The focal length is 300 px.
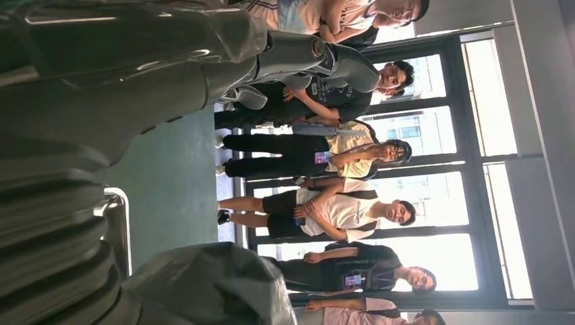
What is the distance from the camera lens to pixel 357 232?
134.6 cm

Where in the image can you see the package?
(210, 284)
